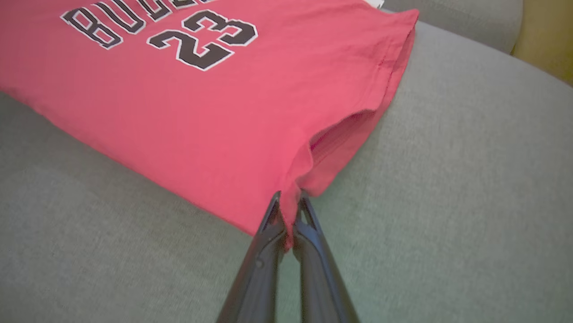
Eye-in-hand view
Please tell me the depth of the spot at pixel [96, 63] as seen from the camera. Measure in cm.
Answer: 20 centimetres
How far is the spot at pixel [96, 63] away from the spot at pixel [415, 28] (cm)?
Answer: 36 centimetres
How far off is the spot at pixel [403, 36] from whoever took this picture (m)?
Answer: 0.24 metres
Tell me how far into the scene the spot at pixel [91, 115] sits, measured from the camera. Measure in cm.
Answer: 18 centimetres
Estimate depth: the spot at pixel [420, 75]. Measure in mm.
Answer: 238 millimetres
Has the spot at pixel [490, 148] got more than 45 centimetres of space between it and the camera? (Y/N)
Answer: N
